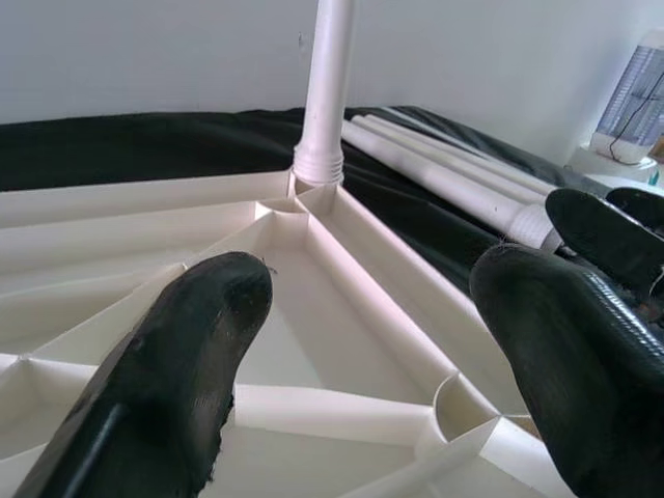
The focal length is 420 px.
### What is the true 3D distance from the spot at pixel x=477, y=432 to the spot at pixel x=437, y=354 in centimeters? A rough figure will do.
5 centimetres

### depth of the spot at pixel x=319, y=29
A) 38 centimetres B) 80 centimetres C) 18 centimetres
A

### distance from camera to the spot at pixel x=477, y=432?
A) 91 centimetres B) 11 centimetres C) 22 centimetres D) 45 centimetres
C

